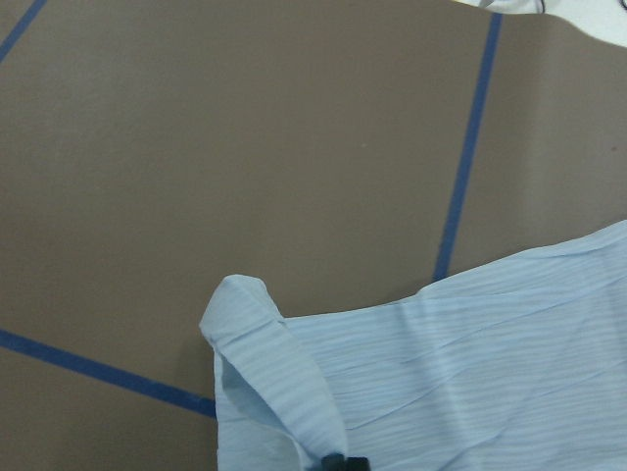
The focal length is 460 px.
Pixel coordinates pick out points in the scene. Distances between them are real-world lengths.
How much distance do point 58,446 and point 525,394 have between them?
11.86 inches

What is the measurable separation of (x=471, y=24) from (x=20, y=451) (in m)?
0.488

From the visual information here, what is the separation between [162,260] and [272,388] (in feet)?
0.557

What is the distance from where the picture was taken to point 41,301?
31.2 cm

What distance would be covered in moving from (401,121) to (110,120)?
238 mm

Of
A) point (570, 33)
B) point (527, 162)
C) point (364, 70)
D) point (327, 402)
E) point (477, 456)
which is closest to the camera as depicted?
point (327, 402)

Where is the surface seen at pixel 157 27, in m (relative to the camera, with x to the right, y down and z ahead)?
(-0.139, -0.187, 0.404)

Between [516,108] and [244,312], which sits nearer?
[244,312]

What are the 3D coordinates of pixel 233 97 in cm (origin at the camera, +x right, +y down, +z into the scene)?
(-6.7, -11.7, 38.1)

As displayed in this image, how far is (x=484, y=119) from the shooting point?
0.386 meters

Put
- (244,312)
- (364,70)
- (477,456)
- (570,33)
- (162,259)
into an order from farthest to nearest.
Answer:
(570,33) > (364,70) > (162,259) > (477,456) > (244,312)

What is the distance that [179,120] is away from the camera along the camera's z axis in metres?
0.371

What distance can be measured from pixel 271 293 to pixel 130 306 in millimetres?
97

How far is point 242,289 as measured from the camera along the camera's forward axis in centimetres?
22.9

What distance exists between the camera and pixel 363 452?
28.7cm

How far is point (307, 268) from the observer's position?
331 millimetres

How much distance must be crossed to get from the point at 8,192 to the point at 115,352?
15.2 centimetres

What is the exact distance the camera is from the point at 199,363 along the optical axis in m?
0.302

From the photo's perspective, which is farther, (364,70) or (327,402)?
(364,70)

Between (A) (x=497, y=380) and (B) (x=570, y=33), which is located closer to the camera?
(A) (x=497, y=380)

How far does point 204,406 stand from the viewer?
0.960ft

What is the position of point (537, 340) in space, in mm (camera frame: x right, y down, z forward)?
(156, 72, 319)

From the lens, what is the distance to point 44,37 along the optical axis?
1.294 ft
